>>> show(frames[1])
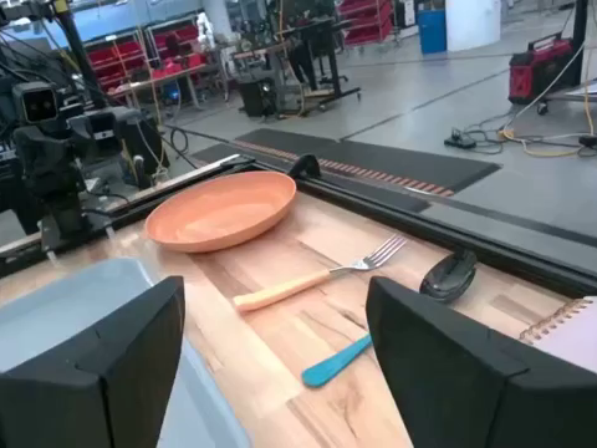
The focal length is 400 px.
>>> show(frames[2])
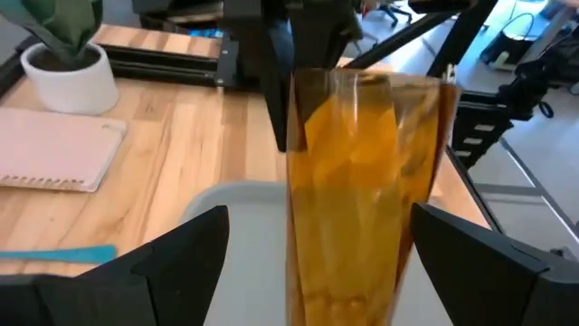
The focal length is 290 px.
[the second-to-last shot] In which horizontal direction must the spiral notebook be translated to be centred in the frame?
left
